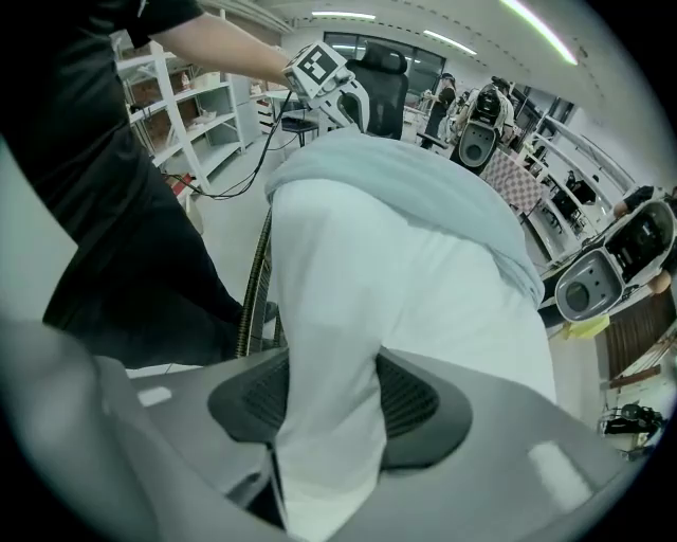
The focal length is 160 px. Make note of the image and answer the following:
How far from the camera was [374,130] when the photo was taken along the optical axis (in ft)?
2.83

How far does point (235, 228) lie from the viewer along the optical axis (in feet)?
3.88

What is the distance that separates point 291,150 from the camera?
1901 millimetres

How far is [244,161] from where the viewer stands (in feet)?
5.71

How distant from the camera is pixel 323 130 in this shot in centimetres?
103.4

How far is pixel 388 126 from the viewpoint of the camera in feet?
2.83

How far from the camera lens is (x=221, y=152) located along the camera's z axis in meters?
1.53

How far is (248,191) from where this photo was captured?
1416 mm

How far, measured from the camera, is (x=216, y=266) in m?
1.02
